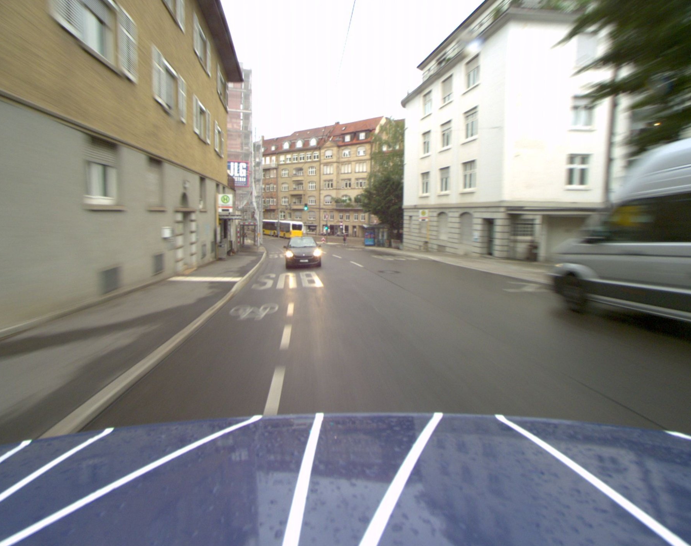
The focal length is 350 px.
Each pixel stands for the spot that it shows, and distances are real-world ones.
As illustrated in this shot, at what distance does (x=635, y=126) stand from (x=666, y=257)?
28.6 m

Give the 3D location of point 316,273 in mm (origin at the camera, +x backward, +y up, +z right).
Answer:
(-14696, 32, -1305)

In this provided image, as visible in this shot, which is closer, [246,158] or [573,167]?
[573,167]

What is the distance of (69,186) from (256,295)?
5.21 meters

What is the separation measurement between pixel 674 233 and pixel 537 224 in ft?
55.1

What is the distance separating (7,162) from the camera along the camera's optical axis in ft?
14.8

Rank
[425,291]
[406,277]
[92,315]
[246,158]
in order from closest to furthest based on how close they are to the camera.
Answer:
[92,315]
[425,291]
[406,277]
[246,158]

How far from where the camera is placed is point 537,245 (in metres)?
20.5

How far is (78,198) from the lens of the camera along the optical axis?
20.2 feet

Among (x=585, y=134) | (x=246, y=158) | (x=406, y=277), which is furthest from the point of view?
(x=246, y=158)

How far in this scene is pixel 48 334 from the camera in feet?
17.7

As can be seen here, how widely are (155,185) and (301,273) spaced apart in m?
7.15

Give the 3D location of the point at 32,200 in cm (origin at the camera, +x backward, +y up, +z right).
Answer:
(-502, 111, -489)

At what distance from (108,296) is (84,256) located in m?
1.17

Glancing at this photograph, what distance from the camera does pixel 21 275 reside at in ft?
16.2

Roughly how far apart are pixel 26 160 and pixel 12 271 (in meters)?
1.68

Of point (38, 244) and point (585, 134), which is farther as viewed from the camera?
point (585, 134)

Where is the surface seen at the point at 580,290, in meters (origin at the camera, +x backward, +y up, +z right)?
(-7.04, -0.29, 4.37)

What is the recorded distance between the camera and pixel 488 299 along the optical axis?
22.4 meters

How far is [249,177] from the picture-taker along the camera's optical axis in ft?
111

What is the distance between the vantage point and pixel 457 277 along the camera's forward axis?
13394 mm

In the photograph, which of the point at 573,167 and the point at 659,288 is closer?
the point at 659,288

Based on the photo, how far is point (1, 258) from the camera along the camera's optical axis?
4.56 metres
